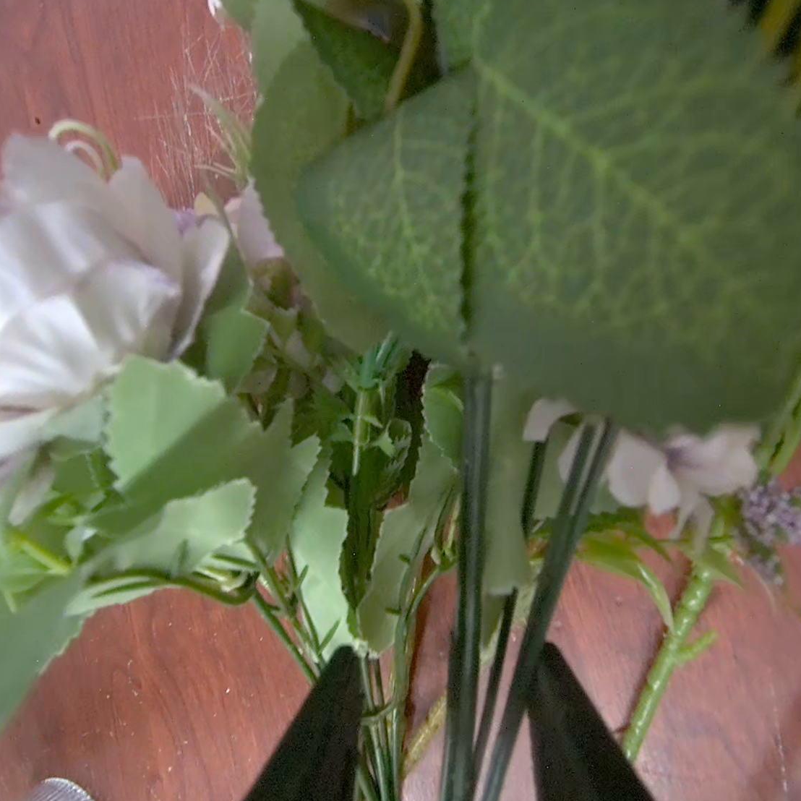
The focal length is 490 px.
Aligning the TCP with the green stem at <671, 659> requires a shift to the right.
In this image, the depth of the green stem at <671, 659> is roughly 5.7 inches.
